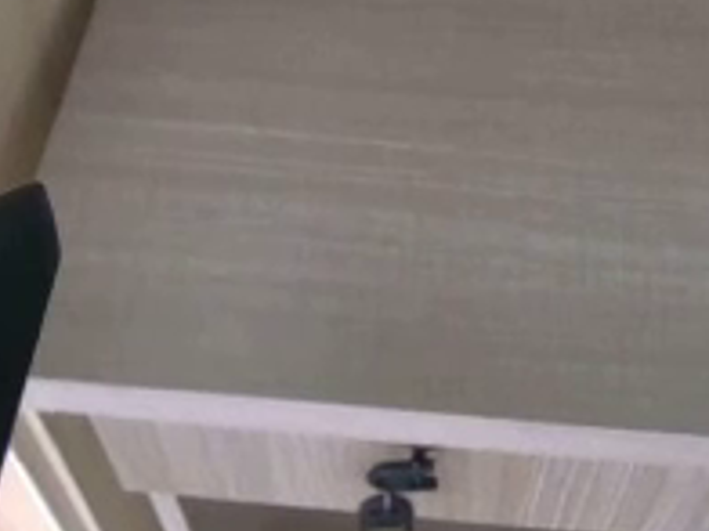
The z-distance from the camera to the spot at (591,352) is forty-six centimetres.
Looking at the spot at (558,102) and the spot at (472,381), what sits nearer the lens is the spot at (472,381).
The range from the camera to the spot at (414,171) is fifty-one centimetres.
Between the spot at (558,102) and the spot at (305,269), the distance is fourteen centimetres.
